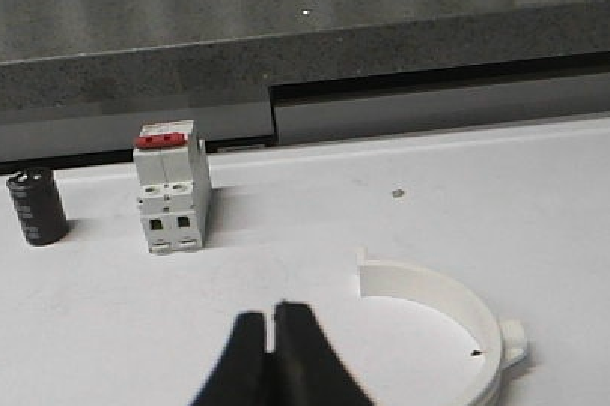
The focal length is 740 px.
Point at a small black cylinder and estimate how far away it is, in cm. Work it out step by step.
Pixel: (35, 196)
Edges: (26, 169), (50, 243)
Apparent span = √((50 − 26)² + (243 − 169)²) = 78 px
Actual span ≈ 5.3 cm
Distance = focal length × actual span / apparent span = 740 × 5.3 / 78 = 50.3 cm
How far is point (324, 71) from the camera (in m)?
0.555
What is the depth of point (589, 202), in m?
0.476
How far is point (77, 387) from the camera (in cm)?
38.1
